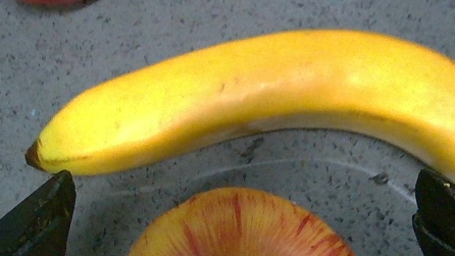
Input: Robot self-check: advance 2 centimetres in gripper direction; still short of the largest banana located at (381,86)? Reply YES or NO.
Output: YES.
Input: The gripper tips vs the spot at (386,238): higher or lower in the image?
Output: Higher.
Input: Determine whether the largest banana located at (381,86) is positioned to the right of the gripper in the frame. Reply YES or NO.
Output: YES.
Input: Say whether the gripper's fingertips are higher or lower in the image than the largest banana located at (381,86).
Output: Lower.
